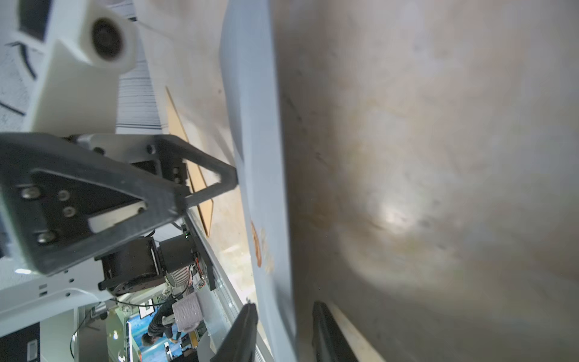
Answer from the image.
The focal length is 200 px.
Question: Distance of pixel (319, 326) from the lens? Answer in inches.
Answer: about 3.1 inches

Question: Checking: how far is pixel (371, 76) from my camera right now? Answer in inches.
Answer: about 2.2 inches

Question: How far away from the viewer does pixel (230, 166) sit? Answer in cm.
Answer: about 15.6 centimeters

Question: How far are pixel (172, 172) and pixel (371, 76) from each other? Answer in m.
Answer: about 0.161 meters

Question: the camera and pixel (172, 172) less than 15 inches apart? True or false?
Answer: true

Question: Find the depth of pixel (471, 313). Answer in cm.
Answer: about 5.2 centimeters

